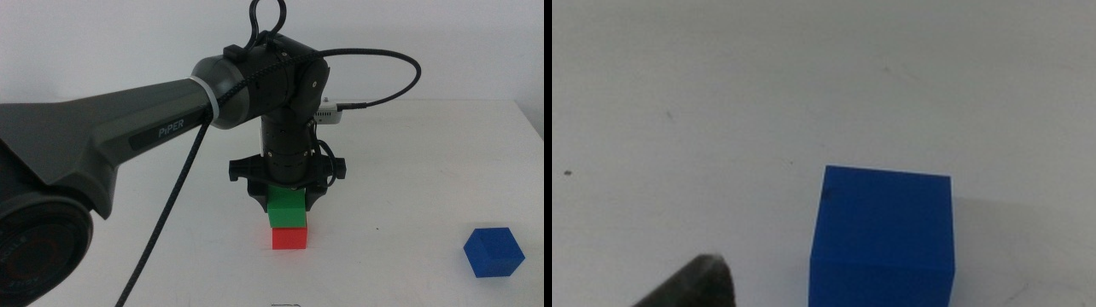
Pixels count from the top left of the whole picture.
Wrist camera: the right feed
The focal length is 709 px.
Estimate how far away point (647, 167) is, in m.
0.343
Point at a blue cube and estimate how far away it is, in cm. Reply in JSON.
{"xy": [881, 258], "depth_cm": 23.9}
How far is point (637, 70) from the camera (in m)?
0.412
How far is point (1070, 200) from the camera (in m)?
0.357
